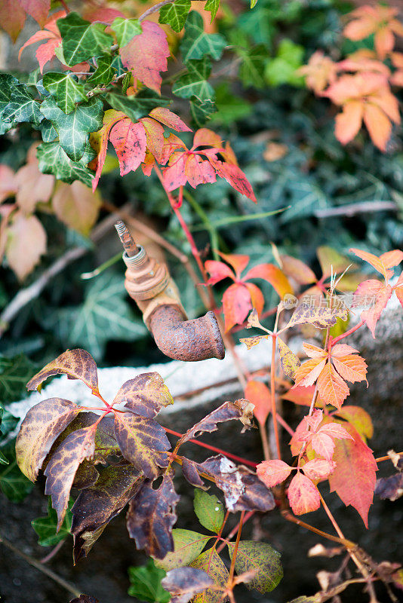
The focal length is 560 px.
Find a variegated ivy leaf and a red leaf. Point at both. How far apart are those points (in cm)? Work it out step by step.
Variegated ivy leaf: at (74, 124), depth ≈ 37.4 cm
Red leaf: at (354, 473), depth ≈ 38.7 cm
Offset across the image ≈ 30.3 cm
Depth offset = 38.7 - 37.4 = 1.3 cm
Distance = sqrt(offset across the image^2 + depth offset^2) = sqrt(30.3^2 + 1.3^2) = 30.3 cm
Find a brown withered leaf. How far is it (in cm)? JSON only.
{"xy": [67, 468], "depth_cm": 34.6}
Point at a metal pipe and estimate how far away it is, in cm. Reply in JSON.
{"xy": [167, 307], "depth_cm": 42.2}
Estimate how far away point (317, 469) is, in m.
0.35
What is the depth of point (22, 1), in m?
0.40
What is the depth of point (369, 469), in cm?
38.5
